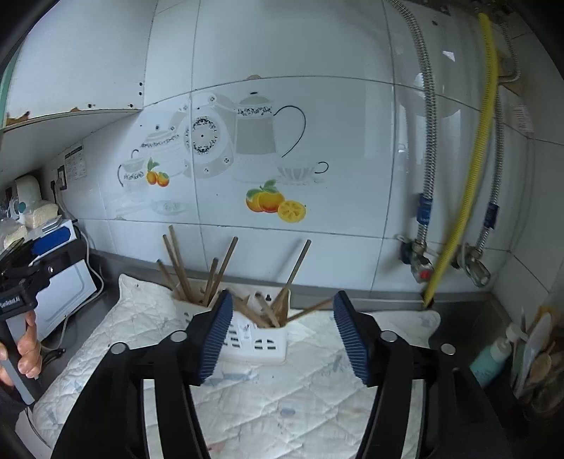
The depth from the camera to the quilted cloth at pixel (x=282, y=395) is 0.30 m.
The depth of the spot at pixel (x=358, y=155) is 0.29 m.
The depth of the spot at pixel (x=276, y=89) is 0.27 m.
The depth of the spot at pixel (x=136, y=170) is 0.37 m.
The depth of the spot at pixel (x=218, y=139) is 0.32 m.
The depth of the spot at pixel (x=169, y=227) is 0.40 m.
